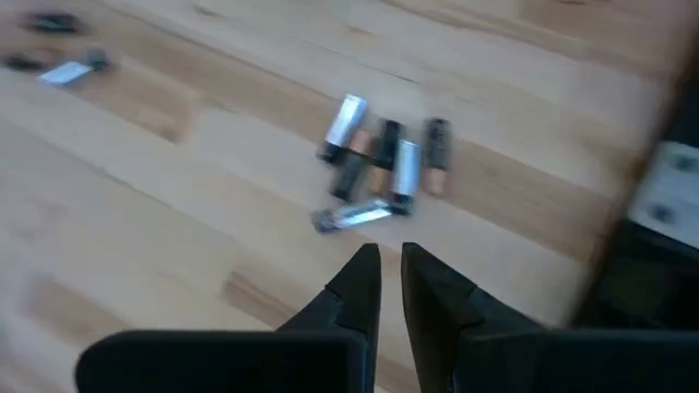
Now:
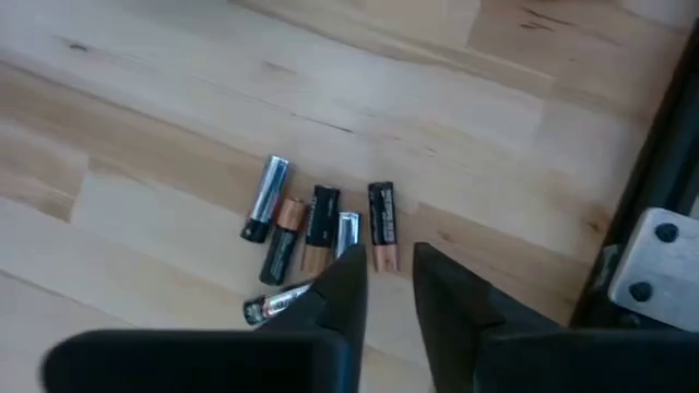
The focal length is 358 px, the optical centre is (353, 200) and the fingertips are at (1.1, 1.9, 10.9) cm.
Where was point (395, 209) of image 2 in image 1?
[448, 145]
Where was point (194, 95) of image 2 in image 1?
[288, 49]
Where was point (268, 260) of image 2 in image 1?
[338, 177]
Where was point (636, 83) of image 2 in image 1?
[663, 48]
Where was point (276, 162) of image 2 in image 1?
[350, 99]
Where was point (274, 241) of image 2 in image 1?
[345, 162]
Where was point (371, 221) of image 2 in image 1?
[428, 150]
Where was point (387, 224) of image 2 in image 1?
[441, 152]
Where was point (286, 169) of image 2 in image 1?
[358, 107]
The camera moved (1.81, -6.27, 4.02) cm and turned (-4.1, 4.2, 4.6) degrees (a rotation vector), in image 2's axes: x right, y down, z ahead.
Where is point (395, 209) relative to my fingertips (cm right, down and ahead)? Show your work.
In image 1: (448, 145)
Lens distortion: small
Without the rotation = (448, 145) rotated by (4.1, -4.2, -4.6) degrees = (416, 113)
Shift in y = 113 - 209 = -96 px
Pixels from centre = 113 - 200 = -87 px
Depth = (focal length × move down - pixels from centre × move ahead) / shift = (358 × (-6.27) - (-87) × 4.02) / (-96) = (-2244.66 - (-349.74)) / (-96) = -1894.92 / (-96) = 19.7 cm
Right of the camera = (x - centre x) × depth / focal length = (395 - 353) × 19.7 / 358 = 2.3 cm
Down from the camera = (y - centre y) × depth / focal length = (209 - 200) × 19.7 / 358 = 0.5 cm
Offset = (right, down, depth) - fingertips = (2.3, 0.5, 19.7) - (1.1, 1.9, 10.9) = (1.2, -1.4, 8.8) cm
Would closing now pinch that exact spot? no
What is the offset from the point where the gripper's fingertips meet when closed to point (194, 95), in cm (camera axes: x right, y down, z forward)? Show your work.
In image 1: (288, 49)
Lens distortion: small
Without the rotation = (288, 49) rotated by (4.1, -4.2, -4.6) degrees = (244, 22)
Shift in y = 22 - 95 = -73 px
Pixels from centre = 22 - 200 = -178 px
Depth = (focal length × move down - pixels from centre × move ahead) / shift = (358 × (-6.27) - (-178) × 4.02) / (-73) = (-2244.66 - (-715.56)) / (-73) = -1529.1 / (-73) = 20.9 cm
Right of the camera = (x - centre x) × depth / focal length = (194 - 353) × 20.9 / 358 = -9.3 cm
Down from the camera = (y - centre y) × depth / focal length = (95 - 200) × 20.9 / 358 = -6.1 cm
Offset = (right, down, depth) - fingertips = (-9.3, -6.1, 20.9) - (1.1, 1.9, 10.9) = (-10.4, -8.0, 10.0) cm
Would closing now pinch that exact spot? no
